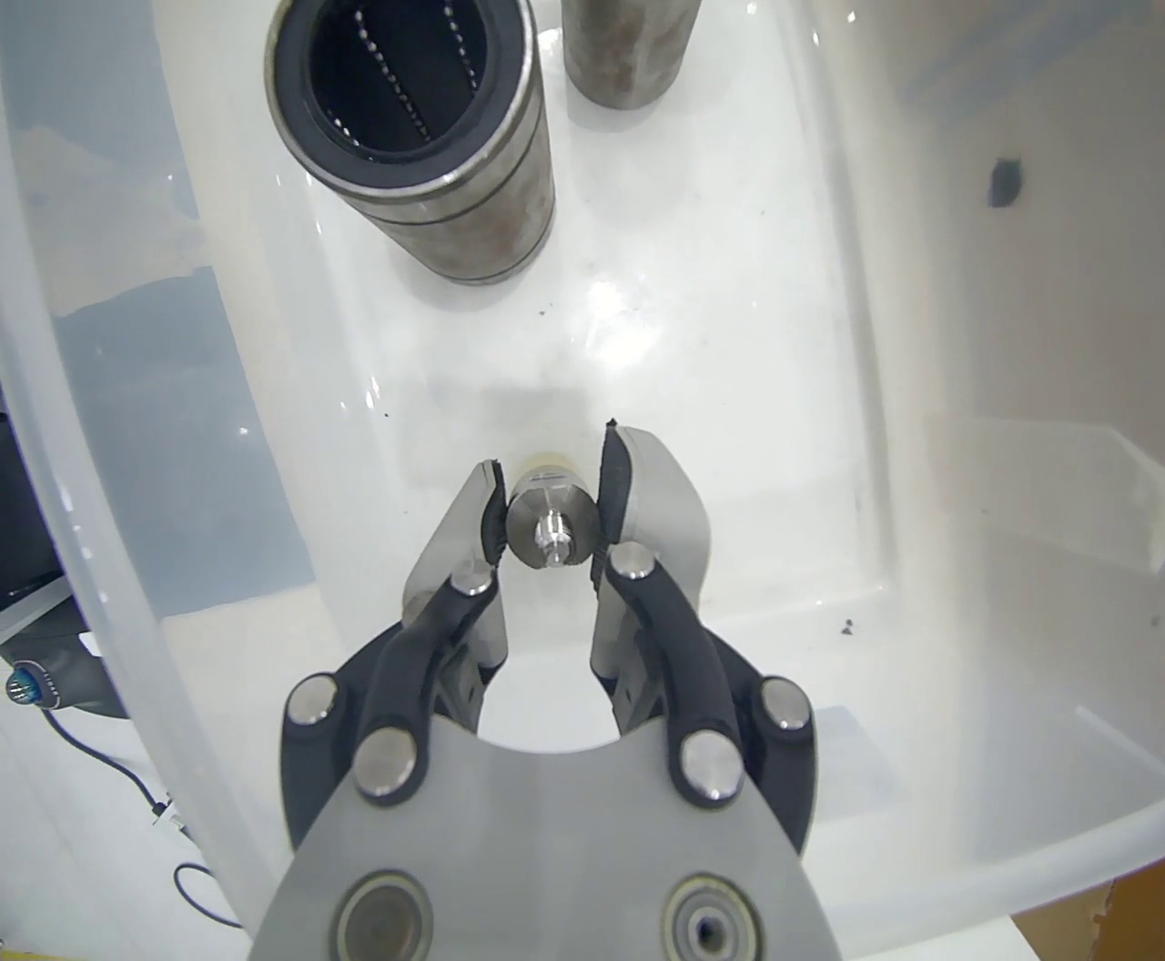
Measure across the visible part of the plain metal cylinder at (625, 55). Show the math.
Actual size ≈ 3.5 cm
Edge pixels: (563, 55), (683, 55)
Apparent size = 683 - 563 = 120 px
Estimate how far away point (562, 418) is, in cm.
15.6
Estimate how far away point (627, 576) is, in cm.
8.6
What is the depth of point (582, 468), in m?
0.159
